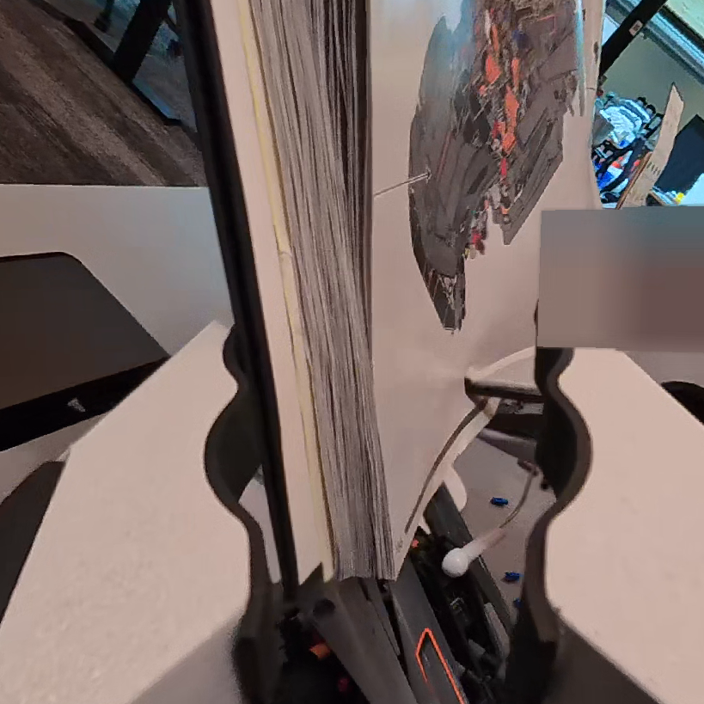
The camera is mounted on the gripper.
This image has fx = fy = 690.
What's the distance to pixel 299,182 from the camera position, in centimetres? Pixel 299,182 sits about 12.4 cm away.
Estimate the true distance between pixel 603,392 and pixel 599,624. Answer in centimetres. Looks like 4.2 cm.
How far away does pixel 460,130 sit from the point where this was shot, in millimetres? Estimated at 183 mm.
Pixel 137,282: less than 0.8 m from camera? yes
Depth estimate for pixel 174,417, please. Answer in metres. Depth: 0.101 m.
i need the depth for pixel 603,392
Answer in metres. Looks like 0.101 m.
